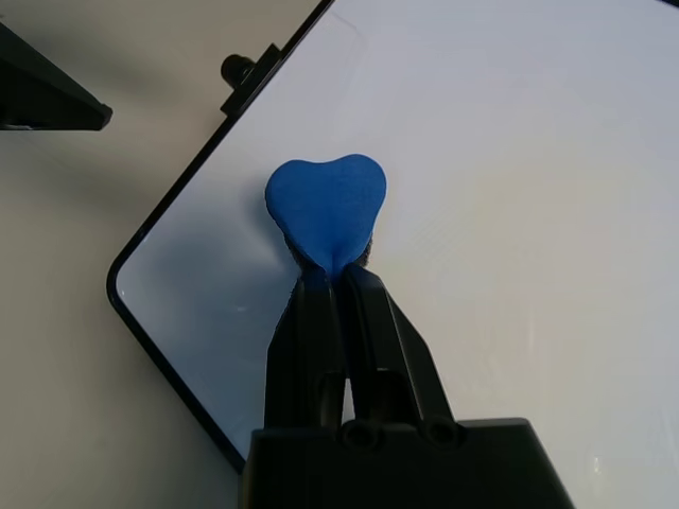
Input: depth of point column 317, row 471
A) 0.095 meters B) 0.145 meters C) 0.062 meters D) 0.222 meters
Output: C
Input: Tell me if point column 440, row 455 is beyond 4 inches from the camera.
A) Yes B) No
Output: B
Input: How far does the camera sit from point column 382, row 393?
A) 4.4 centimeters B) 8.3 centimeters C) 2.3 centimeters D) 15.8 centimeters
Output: B
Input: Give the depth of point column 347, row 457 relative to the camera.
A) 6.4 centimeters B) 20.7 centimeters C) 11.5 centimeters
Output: A
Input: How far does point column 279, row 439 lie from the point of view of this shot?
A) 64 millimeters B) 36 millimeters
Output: A
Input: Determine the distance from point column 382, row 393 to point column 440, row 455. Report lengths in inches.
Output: 0.8 inches
